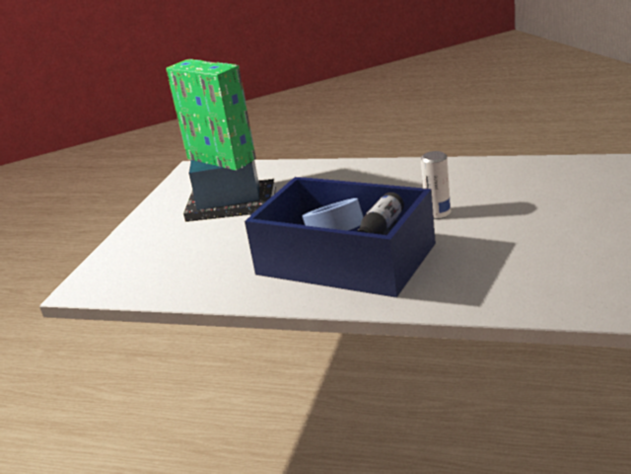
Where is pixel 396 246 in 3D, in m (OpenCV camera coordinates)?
(0.142, 0.016, 1.398)

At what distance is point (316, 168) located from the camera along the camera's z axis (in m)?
1.982

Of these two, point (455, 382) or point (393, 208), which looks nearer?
point (393, 208)

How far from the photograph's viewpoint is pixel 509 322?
1.316 meters

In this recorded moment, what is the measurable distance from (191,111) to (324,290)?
54.2cm

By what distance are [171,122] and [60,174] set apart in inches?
30.68

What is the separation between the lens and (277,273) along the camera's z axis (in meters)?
1.534

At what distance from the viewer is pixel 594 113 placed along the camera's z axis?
3986 mm

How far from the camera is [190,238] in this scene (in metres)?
1.742

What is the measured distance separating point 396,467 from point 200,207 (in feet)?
2.822

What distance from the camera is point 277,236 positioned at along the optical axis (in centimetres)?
148.8

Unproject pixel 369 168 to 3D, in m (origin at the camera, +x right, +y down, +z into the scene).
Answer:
(0.130, -0.166, 1.937)

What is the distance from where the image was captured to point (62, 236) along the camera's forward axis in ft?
11.773

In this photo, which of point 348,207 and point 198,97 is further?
point 198,97

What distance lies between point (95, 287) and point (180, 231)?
0.820ft

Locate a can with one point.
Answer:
[437, 182]

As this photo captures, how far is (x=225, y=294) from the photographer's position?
1516 mm

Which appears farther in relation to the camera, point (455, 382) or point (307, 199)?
point (455, 382)
